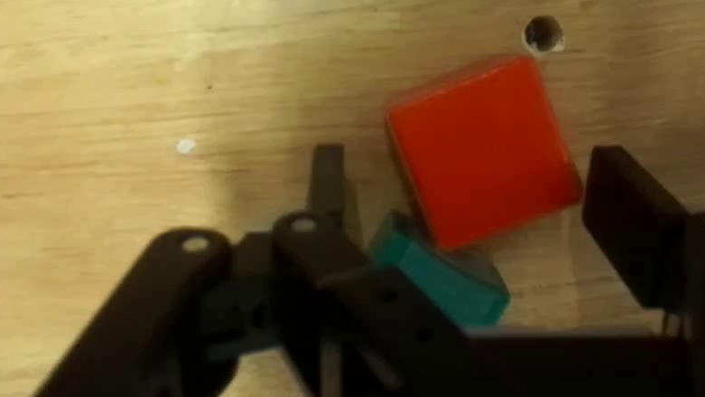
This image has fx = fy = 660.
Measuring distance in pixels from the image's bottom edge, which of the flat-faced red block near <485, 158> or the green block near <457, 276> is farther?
the flat-faced red block
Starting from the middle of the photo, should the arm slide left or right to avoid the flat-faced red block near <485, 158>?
left
